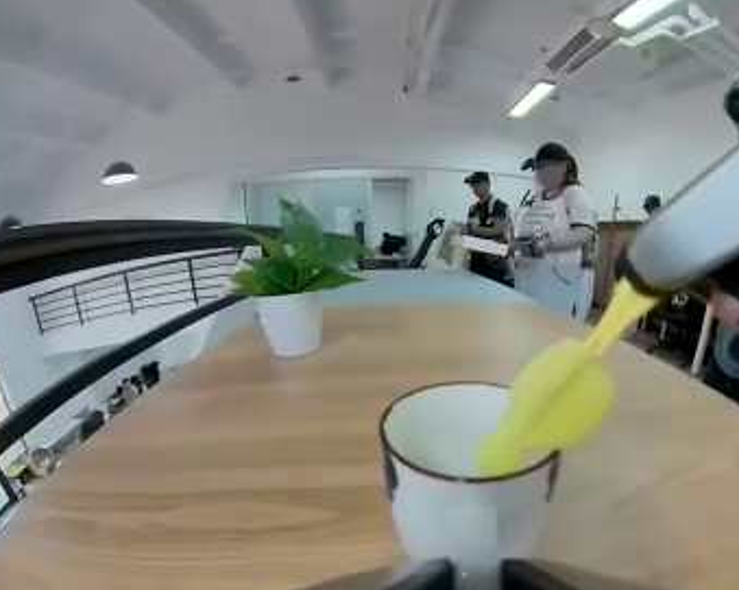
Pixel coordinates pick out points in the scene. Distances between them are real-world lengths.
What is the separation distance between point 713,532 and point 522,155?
6254mm

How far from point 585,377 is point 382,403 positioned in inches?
11.26

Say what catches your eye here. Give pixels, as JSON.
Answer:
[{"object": "cup", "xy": [456, 471]}]

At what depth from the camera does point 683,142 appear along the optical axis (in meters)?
2.705

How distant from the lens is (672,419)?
241mm

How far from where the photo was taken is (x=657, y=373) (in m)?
0.365

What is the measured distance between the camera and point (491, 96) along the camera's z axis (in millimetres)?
5173

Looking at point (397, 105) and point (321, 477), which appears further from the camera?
point (397, 105)

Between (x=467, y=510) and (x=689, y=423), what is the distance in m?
0.342

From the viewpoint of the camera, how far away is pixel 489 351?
50.8 centimetres

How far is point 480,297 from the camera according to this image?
3.423 ft

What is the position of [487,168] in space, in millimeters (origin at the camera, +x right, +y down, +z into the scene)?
(1854, -2226, 5461)

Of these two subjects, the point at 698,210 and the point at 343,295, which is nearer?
the point at 698,210

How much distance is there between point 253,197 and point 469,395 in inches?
269.59

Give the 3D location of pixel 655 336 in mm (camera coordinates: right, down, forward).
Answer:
(3273, 281, 2918)

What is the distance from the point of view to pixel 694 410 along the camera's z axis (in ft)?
0.820

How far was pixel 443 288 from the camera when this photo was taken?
1254 millimetres

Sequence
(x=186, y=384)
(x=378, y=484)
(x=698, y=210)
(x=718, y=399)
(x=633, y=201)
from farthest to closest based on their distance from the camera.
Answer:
(x=633, y=201)
(x=186, y=384)
(x=718, y=399)
(x=378, y=484)
(x=698, y=210)
